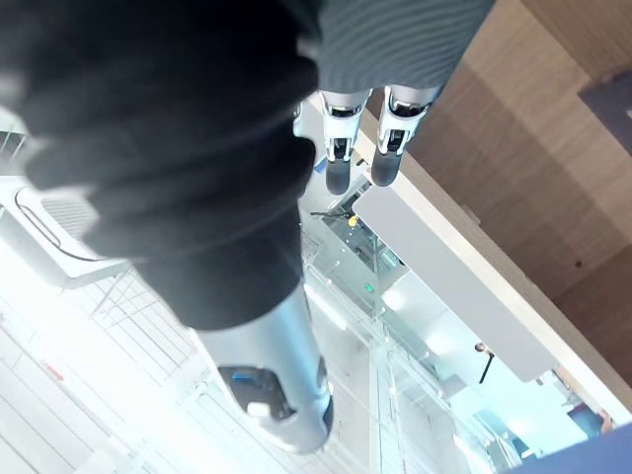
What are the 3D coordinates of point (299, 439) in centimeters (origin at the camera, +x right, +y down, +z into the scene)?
(-0.2, 4.7, 7.5)

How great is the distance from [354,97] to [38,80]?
110 millimetres

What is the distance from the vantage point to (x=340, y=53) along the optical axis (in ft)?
0.34

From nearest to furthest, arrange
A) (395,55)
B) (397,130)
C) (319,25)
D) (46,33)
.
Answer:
(46,33)
(319,25)
(395,55)
(397,130)

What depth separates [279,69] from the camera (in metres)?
0.04

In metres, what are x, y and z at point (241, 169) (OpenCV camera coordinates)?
(-0.010, -0.012, 0.045)

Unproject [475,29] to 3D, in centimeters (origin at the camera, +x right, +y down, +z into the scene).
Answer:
(4.9, -6.3, 8.7)

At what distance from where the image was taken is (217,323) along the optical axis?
0.179 ft

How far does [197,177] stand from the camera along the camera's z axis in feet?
0.14

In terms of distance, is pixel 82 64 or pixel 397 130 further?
pixel 397 130

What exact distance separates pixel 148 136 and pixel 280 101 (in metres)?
0.02

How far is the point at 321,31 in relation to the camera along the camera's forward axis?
0.06 meters

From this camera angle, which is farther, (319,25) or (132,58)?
(319,25)

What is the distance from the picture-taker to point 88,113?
0.128 ft

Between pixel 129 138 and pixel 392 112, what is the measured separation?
118 mm

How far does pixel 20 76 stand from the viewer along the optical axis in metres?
0.04

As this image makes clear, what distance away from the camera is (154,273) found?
51mm

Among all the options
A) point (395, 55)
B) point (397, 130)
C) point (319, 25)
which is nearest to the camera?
point (319, 25)

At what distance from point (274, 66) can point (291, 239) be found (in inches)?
1.07

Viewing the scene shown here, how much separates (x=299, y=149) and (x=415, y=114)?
10.4 centimetres

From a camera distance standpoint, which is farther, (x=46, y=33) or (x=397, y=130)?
(x=397, y=130)

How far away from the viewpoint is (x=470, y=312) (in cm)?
117.0
